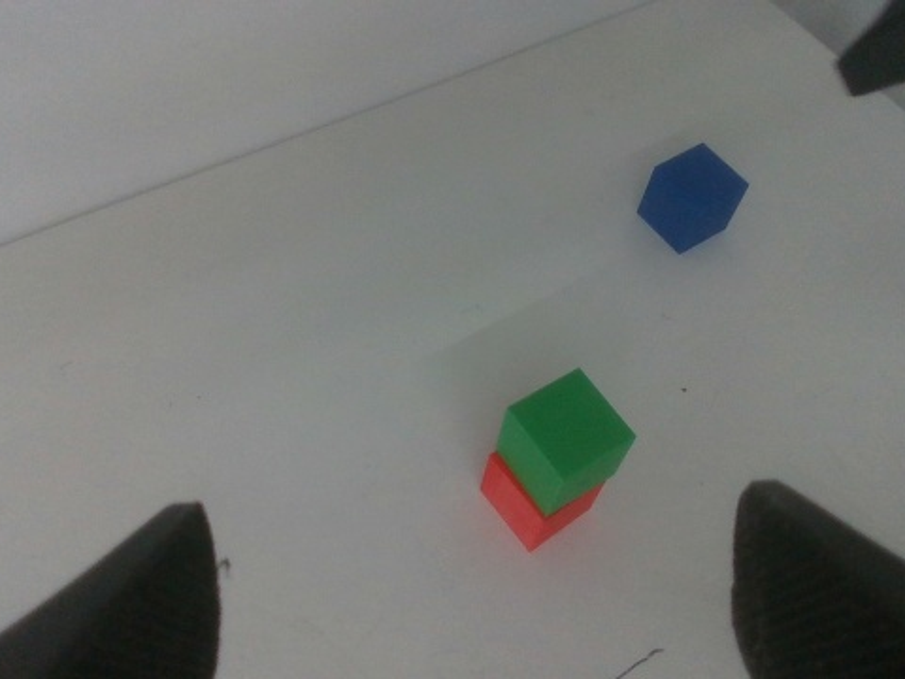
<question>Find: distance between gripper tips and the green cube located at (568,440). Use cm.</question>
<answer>roughly 31.5 centimetres</answer>
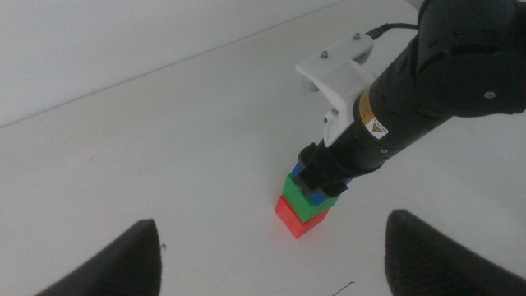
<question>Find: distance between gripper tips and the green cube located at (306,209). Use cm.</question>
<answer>roughly 32.1 centimetres</answer>
